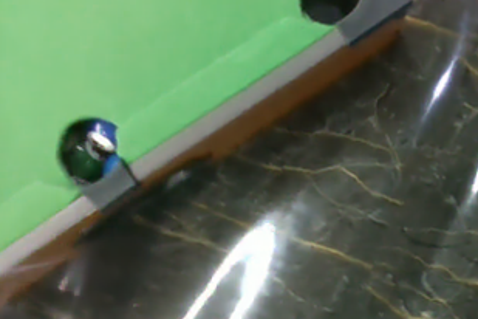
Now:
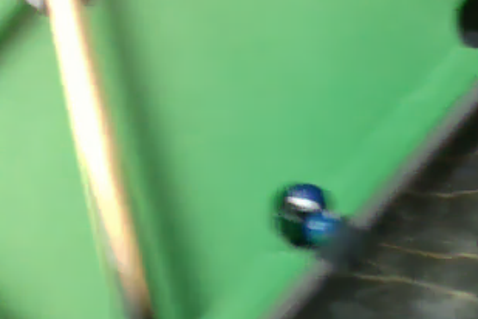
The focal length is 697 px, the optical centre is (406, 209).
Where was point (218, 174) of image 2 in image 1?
[11, 87]
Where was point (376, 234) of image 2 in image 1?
[186, 190]
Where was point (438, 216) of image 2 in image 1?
[258, 185]
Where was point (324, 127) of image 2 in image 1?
[133, 64]
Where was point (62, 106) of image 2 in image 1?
out of view
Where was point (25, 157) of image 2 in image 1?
out of view
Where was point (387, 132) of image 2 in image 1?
[192, 83]
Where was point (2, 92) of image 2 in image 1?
out of view
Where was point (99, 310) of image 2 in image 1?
out of view
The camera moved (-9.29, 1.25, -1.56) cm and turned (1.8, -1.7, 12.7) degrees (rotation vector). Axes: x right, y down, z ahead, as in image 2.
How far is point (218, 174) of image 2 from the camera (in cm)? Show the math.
Same point in image 1: (11, 87)
Lens distortion: small
Corrected for the turn = (11, 87) rotated by (-1.8, 1.7, -12.7) degrees = (25, 197)
Disparity in x = 25 - 218 = -193 px
Pixels from centre = 25 - 406 = -381 px
Depth = (focal length * move right - pixels from centre * move ahead) / disparity = (697 * (-9.29) - (-381) * (-1.56)) / (-193) = (-6475.13 - 594.36) / (-193) = -7069.49 / (-193) = 36.6 cm
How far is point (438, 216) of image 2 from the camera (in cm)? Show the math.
Same point in image 1: (258, 185)
Lens distortion: small
Corrected for the turn = (258, 185) rotated by (-1.8, 1.7, -12.7) degrees = (280, 237)
Disparity in x = 280 - 438 = -158 px
Pixels from centre = 280 - 406 = -126 px
Depth = (focal length * move right - pixels from centre * move ahead) / disparity = (697 * (-9.29) - (-126) * (-1.56)) / (-158) = (-6475.13 - 196.56) / (-158) = -6671.69 / (-158) = 42.2 cm
